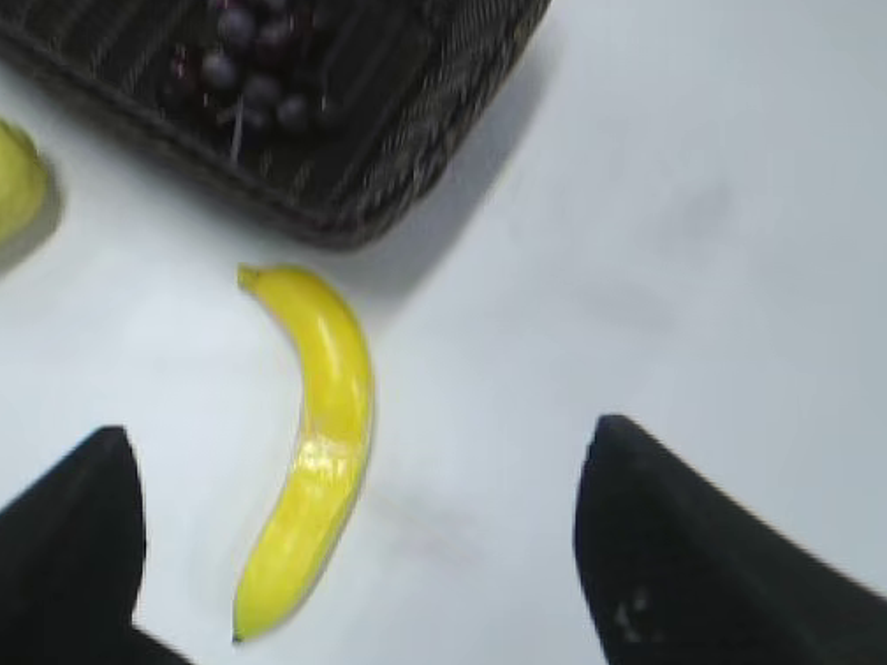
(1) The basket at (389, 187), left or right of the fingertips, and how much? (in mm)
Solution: Right 14 millimeters.
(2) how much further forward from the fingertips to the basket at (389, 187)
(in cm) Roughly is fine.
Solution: Approximately 24 centimeters.
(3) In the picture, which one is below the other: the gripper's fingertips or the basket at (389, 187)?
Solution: The gripper's fingertips.
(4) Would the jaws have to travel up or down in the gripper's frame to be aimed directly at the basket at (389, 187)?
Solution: Down.
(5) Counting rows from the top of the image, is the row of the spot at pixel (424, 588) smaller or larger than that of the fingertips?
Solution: Larger.
